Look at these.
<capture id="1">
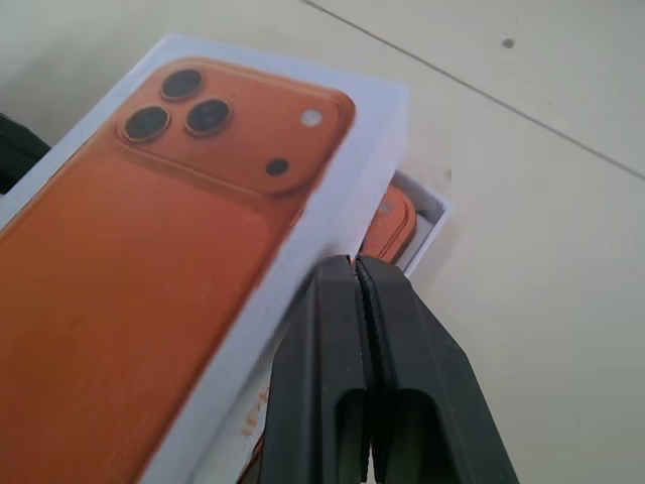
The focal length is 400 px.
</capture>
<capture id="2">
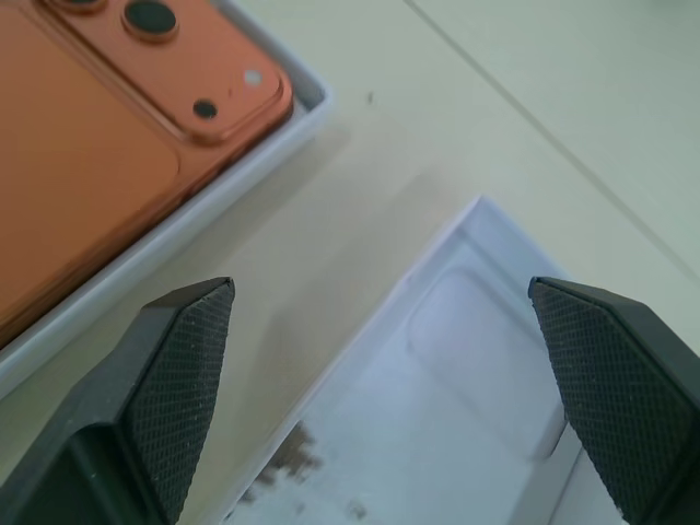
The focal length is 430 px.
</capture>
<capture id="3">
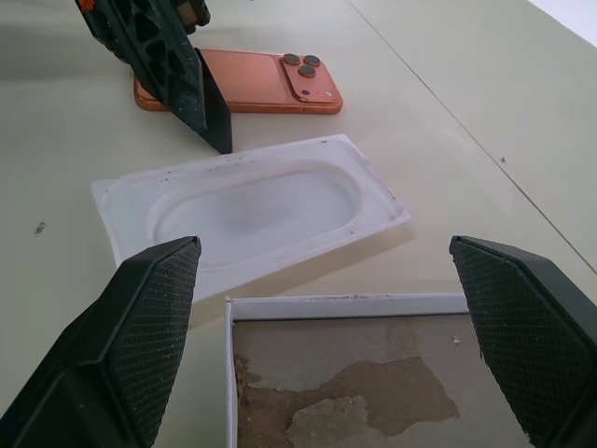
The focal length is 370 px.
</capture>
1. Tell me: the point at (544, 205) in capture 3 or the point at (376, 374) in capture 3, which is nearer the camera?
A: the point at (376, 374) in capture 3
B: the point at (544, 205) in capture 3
A
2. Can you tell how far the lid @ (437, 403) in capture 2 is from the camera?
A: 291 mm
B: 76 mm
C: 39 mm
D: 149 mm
D
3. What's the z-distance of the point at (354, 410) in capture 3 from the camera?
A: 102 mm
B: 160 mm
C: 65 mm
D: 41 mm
B
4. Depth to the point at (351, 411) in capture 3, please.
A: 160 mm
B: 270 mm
A
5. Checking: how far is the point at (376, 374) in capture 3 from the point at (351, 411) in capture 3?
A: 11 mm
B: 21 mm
B
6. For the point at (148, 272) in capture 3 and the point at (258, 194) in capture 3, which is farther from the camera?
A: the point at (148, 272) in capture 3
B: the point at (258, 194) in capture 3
B
